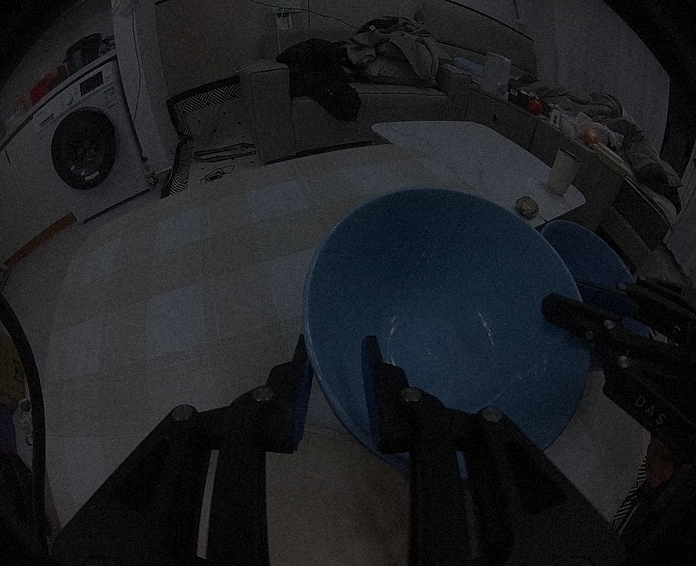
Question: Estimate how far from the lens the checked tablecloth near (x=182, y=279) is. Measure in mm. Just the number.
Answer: 322

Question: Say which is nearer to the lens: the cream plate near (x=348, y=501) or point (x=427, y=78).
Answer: cream plate near (x=348, y=501)

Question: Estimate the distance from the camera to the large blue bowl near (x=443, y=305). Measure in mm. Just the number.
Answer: 222

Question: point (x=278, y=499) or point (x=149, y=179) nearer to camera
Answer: point (x=278, y=499)

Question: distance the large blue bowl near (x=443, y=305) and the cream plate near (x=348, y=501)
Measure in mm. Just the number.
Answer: 188

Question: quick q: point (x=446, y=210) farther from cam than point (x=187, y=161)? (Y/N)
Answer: N.

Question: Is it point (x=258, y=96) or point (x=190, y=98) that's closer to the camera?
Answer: point (x=258, y=96)

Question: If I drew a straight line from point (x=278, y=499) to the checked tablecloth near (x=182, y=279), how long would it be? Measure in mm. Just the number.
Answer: 290

